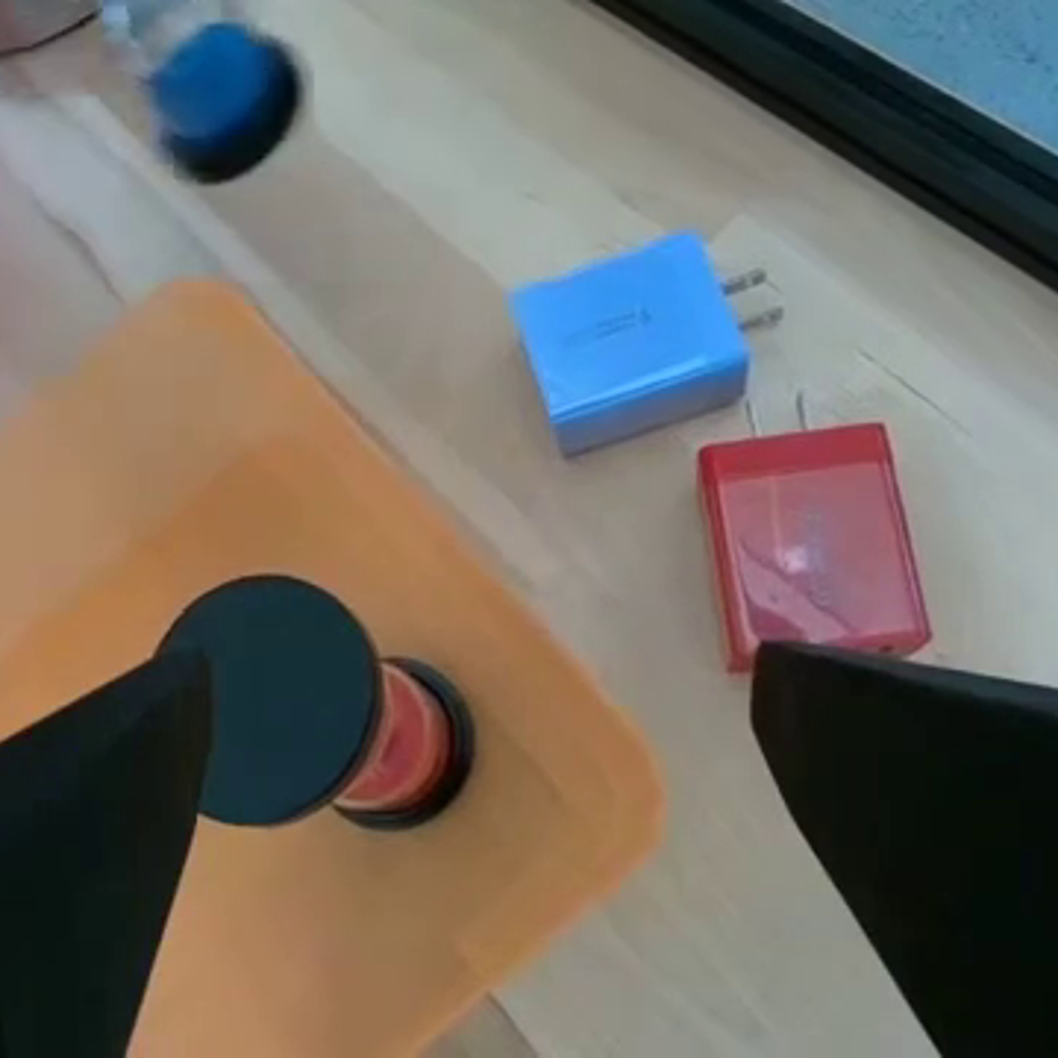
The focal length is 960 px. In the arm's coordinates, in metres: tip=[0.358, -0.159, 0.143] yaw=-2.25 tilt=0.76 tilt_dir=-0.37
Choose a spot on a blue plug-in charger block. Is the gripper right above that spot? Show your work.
Blue plug-in charger block: at (633, 339)
Going straight down, the gripper lands at: (606, 799)
Offset right in the image ~ 0.017 m
Offset up in the image ~ 0.119 m
Image right, in the arm's axes = (cos(yaw), sin(yaw)) = (cos(-2.25), sin(-2.25)) = (-0.628, -0.778)
Image up, in the arm's axes = (-sin(yaw), cos(yaw)) = (0.778, -0.628)
Move = offset right * image right + offset up * image up = 0.017 * (-0.628, -0.778) + 0.119 * (0.778, -0.628) = (0.082, -0.088) m
New position = tip + move = (0.358, -0.159) + (0.082, -0.088) = (0.440, -0.247) m
Length of the move = sqrt(0.082**2 + (-0.088)**2) = 0.120 m
Lined up (within 0.02 m)? 0.120 >= 0.02, so no
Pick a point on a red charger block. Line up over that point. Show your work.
Red charger block: at (815, 568)
Going straight down, the gripper lands at: (606, 799)
Offset right in the image ~ 0.054 m
Offset up in the image ~ 0.050 m
Image right, in the arm's axes = (cos(yaw), sin(yaw)) = (cos(-2.25), sin(-2.25)) = (-0.628, -0.778)
Image up, in the arm's axes = (-sin(yaw), cos(yaw)) = (0.778, -0.628)
Move = offset right * image right + offset up * image up = 0.054 * (-0.628, -0.778) + 0.050 * (0.778, -0.628) = (0.005, -0.073) m
New position = tip + move = (0.358, -0.159) + (0.005, -0.073) = (0.363, -0.232) m
Length of the move = sqrt(0.005**2 + (-0.073)**2) = 0.073 m
Lined up already (within 0.02 m)? 0.073 >= 0.02, so no
